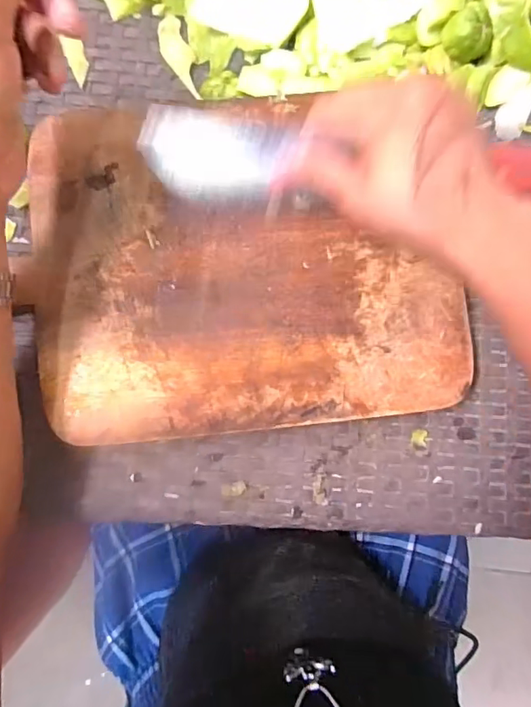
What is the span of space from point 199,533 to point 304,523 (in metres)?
0.204

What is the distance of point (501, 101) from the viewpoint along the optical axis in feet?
1.279

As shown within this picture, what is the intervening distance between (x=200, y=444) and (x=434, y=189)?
0.225 m

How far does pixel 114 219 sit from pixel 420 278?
217 millimetres

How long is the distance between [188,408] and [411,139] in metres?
0.210

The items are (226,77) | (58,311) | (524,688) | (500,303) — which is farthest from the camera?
(524,688)

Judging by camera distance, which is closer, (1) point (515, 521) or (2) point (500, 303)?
(2) point (500, 303)

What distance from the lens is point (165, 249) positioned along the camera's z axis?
34.1 cm

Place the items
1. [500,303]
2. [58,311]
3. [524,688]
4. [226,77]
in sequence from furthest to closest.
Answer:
[524,688] > [226,77] > [58,311] > [500,303]

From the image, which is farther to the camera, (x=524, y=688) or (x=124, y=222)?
(x=524, y=688)

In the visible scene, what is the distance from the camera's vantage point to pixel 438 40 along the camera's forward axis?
374mm

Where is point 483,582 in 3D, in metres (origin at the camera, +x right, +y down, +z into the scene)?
(0.506, 0.532, 1.125)

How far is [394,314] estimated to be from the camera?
34.1 cm

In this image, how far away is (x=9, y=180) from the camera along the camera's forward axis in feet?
0.856

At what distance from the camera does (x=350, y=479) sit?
0.356 meters

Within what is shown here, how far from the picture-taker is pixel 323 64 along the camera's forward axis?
380 millimetres

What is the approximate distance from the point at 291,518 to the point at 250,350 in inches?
4.96

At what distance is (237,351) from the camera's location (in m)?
0.335

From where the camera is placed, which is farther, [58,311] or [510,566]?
[510,566]

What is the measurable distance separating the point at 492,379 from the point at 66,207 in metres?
0.333

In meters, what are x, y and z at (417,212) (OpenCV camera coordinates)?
(0.086, -0.079, 0.277)

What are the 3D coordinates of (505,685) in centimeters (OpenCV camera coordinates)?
(51.3, 71.1, 103.5)

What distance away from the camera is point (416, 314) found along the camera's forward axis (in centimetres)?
34.2
